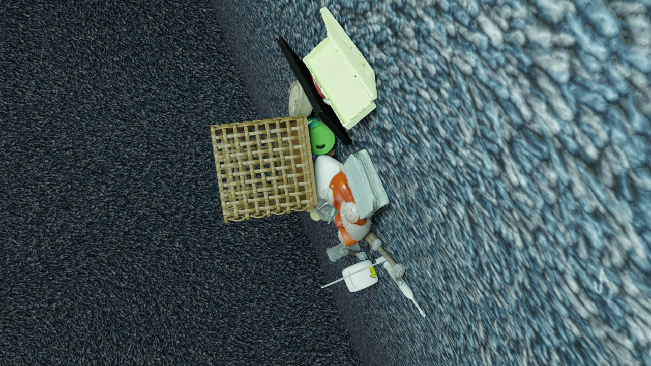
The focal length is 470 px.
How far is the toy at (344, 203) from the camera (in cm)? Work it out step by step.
Edges: (329, 183), (362, 239)
Physical size ≈ 15.4 cm
Size in pixels = √((362 - 329)² + (239 - 183)²) = 65 px
Depth = focal length × physical size / size in pixels = 470 × 15.4 / 65 = 111.4 cm
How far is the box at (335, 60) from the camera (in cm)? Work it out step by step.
Edges: (324, 7), (349, 129)
Physical size ≈ 21.5 cm
Size in pixels = √((349 - 324)² + (129 - 7)²) = 125 px
Depth = focal length × physical size / size in pixels = 470 × 21.5 / 125 = 80.8 cm
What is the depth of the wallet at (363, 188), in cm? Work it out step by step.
Edges: (352, 154), (376, 213)
Physical size ≈ 13.3 cm
Size in pixels = √((376 - 352)² + (213 - 154)²) = 64 px
Depth = focal length × physical size / size in pixels = 470 × 13.3 / 64 = 97.7 cm
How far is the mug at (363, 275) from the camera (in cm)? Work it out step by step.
Edges: (344, 282), (375, 269)
Physical size ≈ 9.6 cm
Size in pixels = √((375 - 344)² + (282 - 269)²) = 34 px
Depth = focal length × physical size / size in pixels = 470 × 9.6 / 34 = 132.7 cm
